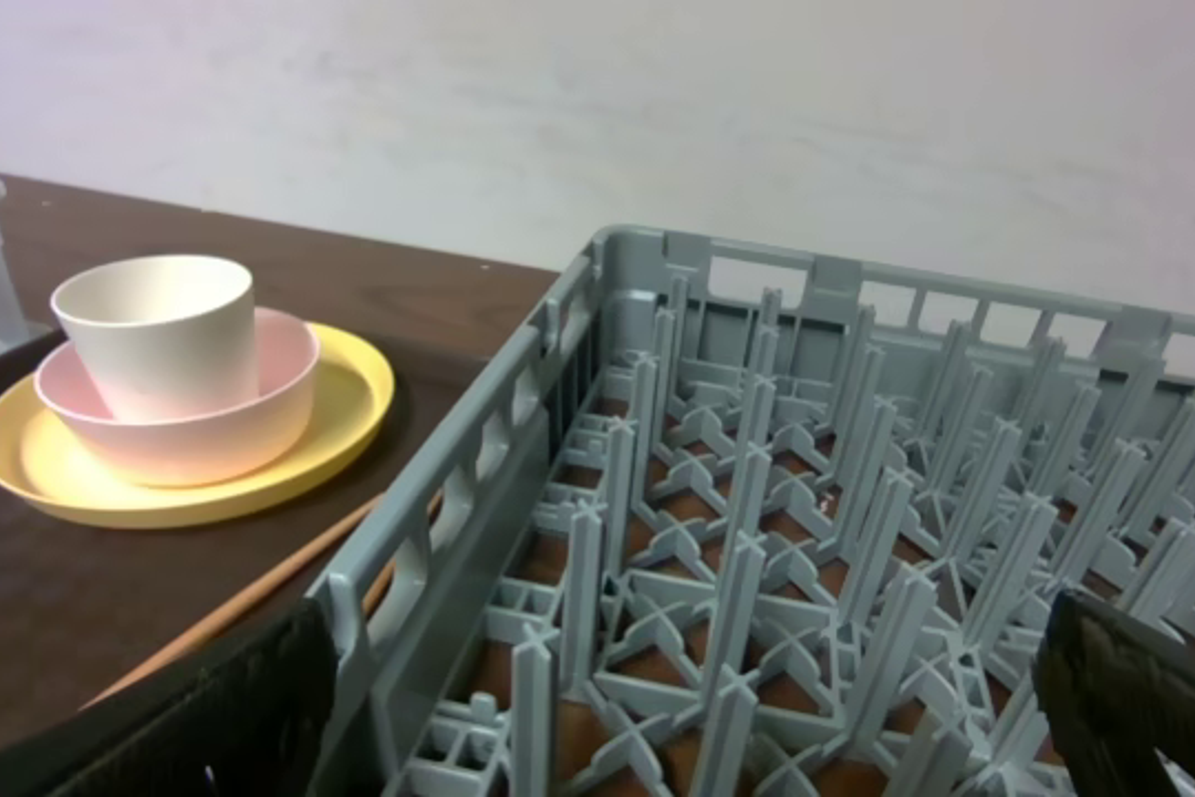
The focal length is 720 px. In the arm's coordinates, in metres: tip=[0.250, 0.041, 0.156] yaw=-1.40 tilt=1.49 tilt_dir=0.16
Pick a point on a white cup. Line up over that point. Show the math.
White cup: pixel (171, 335)
Going straight down, the gripper lands: below the image
Gap right in the image: about -0.207 m
Gap up in the image: about 0.207 m
Image right, in the arm's axes = (cos(yaw), sin(yaw)) = (cos(-1.40), sin(-1.40)) = (0.170, -0.985)
Image up, in the arm's axes = (-sin(yaw), cos(yaw)) = (0.985, 0.170)
Move = gap right * image right + gap up * image up = -0.207 * (0.170, -0.985) + 0.207 * (0.985, 0.170) = (0.169, 0.239) m
New position = tip + move = (0.250, 0.041) + (0.169, 0.239) = (0.419, 0.280) m
Distance to move = sqrt(0.169^2 + 0.239^2) = 0.293 m
Lined up before moving (within 0.02 m)? 0.293 >= 0.02, so no
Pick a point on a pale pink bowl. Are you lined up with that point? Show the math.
Pale pink bowl: pixel (200, 450)
Going straight down, the gripper lands: below the image
Gap right in the image: about -0.205 m
Gap up in the image: about 0.204 m
Image right, in the arm's axes = (cos(yaw), sin(yaw)) = (cos(-1.40), sin(-1.40)) = (0.170, -0.985)
Image up, in the arm's axes = (-sin(yaw), cos(yaw)) = (0.985, 0.170)
Move = gap right * image right + gap up * image up = -0.205 * (0.170, -0.985) + 0.204 * (0.985, 0.170) = (0.166, 0.237) m
New position = tip + move = (0.250, 0.041) + (0.166, 0.237) = (0.416, 0.278) m
Distance to move = sqrt(0.166^2 + 0.237^2) = 0.289 m
Lined up (within 0.02 m)? 0.289 >= 0.02, so no
